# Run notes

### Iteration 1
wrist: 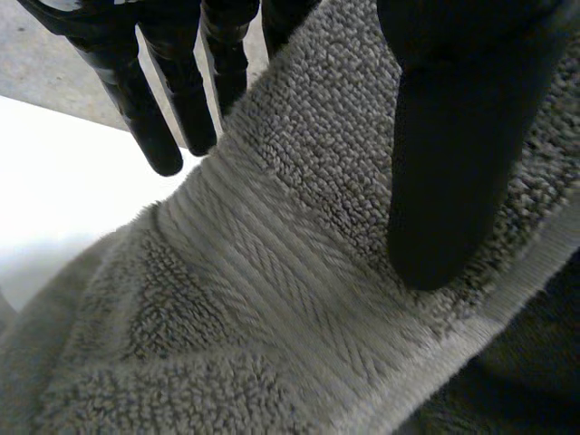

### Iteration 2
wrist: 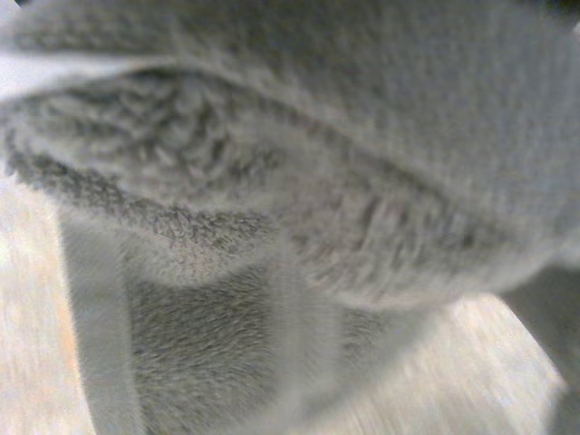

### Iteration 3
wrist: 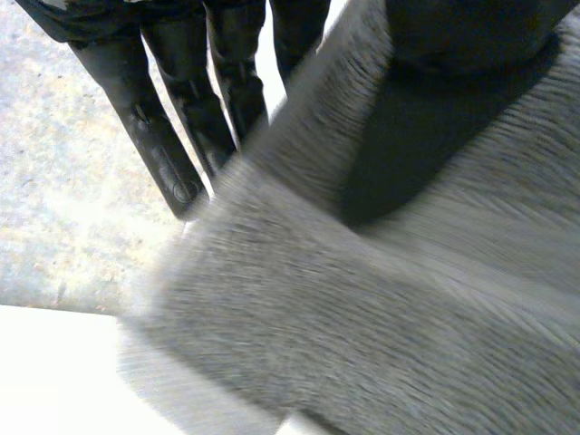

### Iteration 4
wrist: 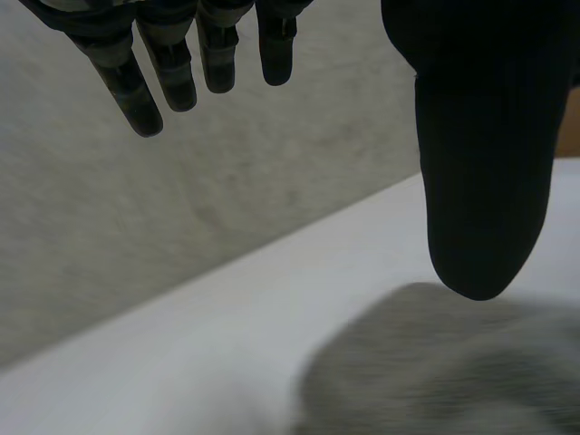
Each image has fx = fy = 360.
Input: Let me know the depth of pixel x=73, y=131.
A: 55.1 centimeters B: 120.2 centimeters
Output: A
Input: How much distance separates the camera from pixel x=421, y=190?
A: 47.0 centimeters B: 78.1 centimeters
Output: B
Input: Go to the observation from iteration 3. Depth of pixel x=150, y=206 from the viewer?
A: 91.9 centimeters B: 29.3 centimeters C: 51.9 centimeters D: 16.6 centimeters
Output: C
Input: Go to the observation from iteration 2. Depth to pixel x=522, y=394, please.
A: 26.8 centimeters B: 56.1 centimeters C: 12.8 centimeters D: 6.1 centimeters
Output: B
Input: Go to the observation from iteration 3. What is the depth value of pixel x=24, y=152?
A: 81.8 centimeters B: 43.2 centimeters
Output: B
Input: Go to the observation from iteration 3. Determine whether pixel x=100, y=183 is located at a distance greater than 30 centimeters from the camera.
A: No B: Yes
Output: B
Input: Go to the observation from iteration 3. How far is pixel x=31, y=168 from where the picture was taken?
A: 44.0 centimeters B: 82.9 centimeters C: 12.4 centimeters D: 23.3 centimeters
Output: A
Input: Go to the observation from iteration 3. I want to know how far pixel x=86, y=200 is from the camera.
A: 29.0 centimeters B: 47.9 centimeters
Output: B
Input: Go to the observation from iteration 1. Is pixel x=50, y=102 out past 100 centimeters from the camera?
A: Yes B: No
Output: B
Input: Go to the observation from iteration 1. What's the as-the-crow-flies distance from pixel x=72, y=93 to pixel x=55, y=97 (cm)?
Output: 2.5 centimeters
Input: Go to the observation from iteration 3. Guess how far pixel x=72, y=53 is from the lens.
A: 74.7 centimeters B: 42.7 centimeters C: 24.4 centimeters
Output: B
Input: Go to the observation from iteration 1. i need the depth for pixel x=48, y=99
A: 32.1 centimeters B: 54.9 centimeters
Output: B
